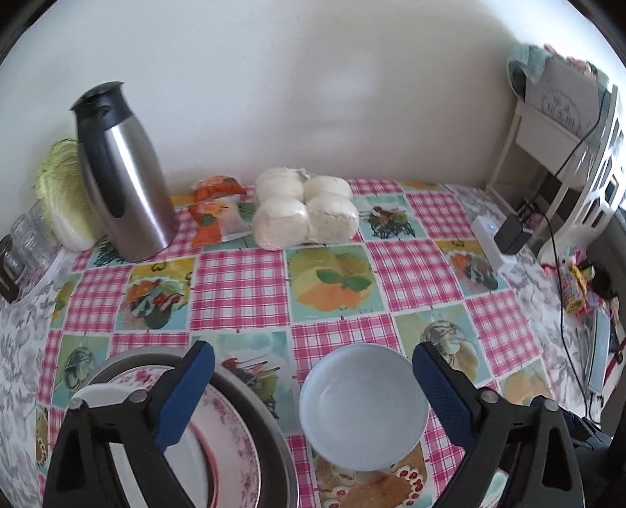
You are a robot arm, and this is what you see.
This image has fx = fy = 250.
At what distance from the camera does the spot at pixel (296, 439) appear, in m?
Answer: Around 0.194 meters
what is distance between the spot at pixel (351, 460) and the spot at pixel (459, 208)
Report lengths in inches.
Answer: Around 19.3 inches
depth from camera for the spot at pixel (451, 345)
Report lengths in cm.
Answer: Around 26.6 centimeters
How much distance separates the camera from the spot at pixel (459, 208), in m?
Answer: Around 0.458 meters
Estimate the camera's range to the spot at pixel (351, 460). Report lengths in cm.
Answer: Around 15.0 centimeters
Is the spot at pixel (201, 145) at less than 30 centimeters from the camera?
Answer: No
